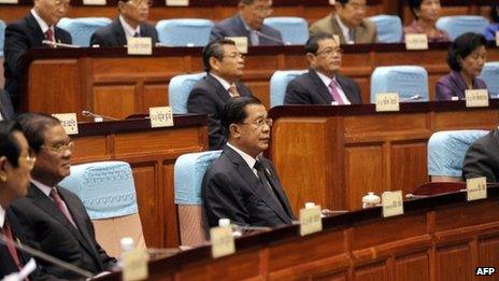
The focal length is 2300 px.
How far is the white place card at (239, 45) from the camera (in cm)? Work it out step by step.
Edge pixels: (225, 38), (247, 38)
Physical size across the line of sight ≈ 13.0 cm
Size in the image = 247 − 225 = 22 px
Depth = focal length × physical size / size in the image = 2300 × 13.0 / 22 = 1359.1 cm
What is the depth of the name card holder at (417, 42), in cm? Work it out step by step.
Edge pixels: (404, 41), (428, 41)
Physical size across the line of sight ≈ 15.1 cm
Size in the image = 428 − 404 = 24 px
Depth = focal length × physical size / size in the image = 2300 × 15.1 / 24 = 1447.1 cm
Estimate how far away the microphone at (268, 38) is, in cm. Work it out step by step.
Edge pixels: (252, 31), (288, 44)
Physical size across the line of sight ≈ 25.2 cm
Size in the image = √((288 − 252)² + (44 − 31)²) = 38 px
Depth = focal length × physical size / size in the image = 2300 × 25.2 / 38 = 1525.3 cm
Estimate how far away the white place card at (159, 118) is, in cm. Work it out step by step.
Edge pixels: (149, 117), (173, 117)
Physical size across the line of sight ≈ 11.0 cm
Size in the image = 173 − 149 = 24 px
Depth = focal length × physical size / size in the image = 2300 × 11.0 / 24 = 1054.2 cm
